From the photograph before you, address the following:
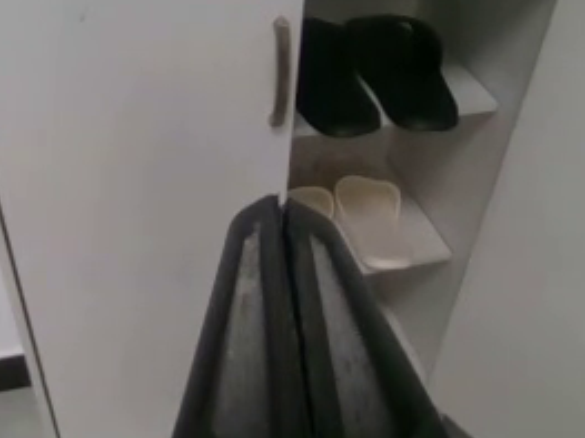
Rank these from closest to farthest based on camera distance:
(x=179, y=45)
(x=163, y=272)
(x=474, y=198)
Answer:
(x=179, y=45) → (x=163, y=272) → (x=474, y=198)

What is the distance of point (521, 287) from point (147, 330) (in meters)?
0.402

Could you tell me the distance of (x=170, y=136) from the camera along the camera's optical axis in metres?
0.560

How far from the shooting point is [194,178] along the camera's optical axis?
0.596 metres

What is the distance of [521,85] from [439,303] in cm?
32.8

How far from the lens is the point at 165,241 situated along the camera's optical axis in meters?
0.628

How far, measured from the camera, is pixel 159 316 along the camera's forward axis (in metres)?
0.688

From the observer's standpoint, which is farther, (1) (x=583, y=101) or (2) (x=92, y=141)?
(1) (x=583, y=101)

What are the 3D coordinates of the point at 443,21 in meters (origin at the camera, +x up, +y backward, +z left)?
(0.221, -0.847, -0.165)

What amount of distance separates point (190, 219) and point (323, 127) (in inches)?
6.19

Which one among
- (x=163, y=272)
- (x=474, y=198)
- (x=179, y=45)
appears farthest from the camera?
(x=474, y=198)

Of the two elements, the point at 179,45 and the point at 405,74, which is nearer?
the point at 179,45

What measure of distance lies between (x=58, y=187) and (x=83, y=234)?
0.174 ft

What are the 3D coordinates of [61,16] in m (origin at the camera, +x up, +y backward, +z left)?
(0.132, -0.468, 0.152)

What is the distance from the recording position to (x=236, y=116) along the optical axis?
0.571 metres

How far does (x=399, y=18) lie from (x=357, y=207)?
9.15 inches

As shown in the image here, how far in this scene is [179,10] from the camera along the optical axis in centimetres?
49.7

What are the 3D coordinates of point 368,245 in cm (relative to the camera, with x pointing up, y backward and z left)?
(-3.2, -87.1, -8.5)

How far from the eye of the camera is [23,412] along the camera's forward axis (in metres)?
1.052

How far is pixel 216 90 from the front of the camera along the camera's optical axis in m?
0.549

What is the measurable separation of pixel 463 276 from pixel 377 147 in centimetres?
22.2

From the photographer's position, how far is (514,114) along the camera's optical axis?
74.2 cm
